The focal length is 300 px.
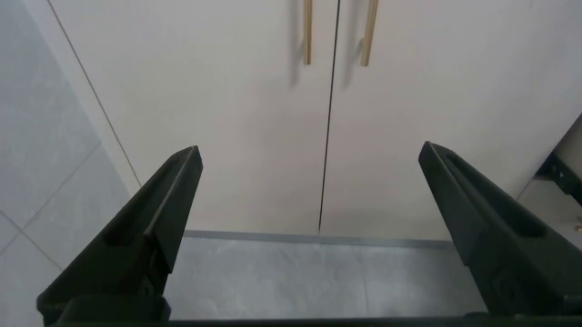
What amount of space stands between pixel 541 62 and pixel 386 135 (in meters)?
0.213

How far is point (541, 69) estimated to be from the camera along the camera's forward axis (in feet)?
1.239

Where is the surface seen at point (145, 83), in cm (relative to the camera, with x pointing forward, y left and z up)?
(43.8, 21.5, 12.7)

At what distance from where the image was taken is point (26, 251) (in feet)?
1.319

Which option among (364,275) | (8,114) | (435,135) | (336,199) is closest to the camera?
(8,114)

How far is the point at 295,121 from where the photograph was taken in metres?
0.465

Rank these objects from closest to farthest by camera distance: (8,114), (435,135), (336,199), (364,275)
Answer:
(8,114), (435,135), (336,199), (364,275)

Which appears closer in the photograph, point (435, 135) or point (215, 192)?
point (435, 135)

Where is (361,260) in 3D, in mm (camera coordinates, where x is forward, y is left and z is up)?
(723, -179, -227)

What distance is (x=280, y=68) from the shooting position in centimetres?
40.7

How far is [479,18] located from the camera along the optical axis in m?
0.343

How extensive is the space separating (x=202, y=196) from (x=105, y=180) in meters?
0.177

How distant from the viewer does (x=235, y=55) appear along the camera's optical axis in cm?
39.8

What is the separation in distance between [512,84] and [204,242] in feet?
2.323

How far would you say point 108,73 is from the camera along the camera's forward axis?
1.416 feet

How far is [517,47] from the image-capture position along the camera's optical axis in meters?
0.362

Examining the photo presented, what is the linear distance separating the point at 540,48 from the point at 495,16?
7.9cm

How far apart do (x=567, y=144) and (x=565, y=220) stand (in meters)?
0.217

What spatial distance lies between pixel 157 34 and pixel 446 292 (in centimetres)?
76.1

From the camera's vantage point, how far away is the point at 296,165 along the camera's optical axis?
20.81 inches

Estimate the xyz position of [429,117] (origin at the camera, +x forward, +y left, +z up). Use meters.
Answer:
(0.441, -0.212, 0.076)

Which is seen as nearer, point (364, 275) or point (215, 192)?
point (215, 192)
